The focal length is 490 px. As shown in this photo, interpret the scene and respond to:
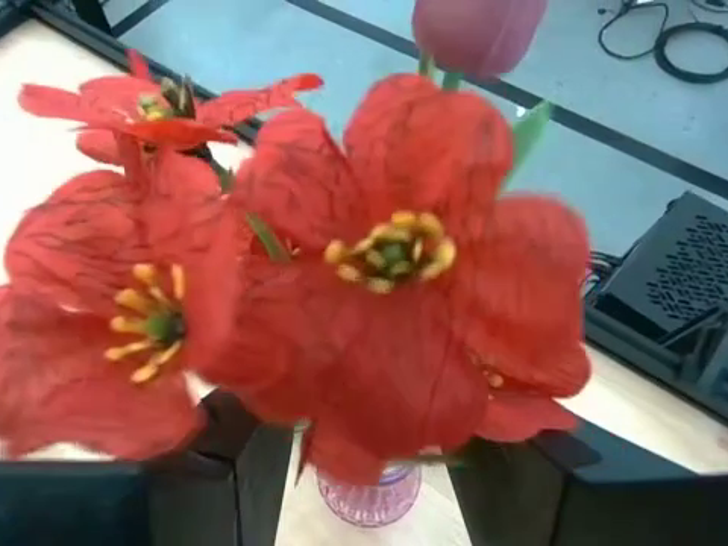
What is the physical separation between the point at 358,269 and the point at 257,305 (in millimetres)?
15

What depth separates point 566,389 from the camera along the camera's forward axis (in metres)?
0.074

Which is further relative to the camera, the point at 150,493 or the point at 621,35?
the point at 621,35

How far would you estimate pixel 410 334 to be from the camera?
0.221 ft

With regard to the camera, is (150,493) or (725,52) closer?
(150,493)

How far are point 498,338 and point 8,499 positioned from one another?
5.9 centimetres

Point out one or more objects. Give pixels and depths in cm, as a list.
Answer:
- red blossoms (334, 288): 6.7 cm

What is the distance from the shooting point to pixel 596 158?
5.336 ft

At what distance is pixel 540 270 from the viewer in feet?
0.233

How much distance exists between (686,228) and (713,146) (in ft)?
3.721

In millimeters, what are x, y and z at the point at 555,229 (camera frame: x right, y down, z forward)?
(27, -6, 72)

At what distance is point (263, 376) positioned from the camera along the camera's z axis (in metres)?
0.065

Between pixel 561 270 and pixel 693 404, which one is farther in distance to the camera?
pixel 693 404

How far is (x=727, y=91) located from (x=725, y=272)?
139.8 centimetres

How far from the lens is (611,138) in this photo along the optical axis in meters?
1.670

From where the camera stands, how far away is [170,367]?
0.217 ft

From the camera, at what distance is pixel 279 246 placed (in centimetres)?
6.7

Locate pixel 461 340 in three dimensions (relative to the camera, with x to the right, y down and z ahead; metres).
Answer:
(0.013, 0.009, 0.070)
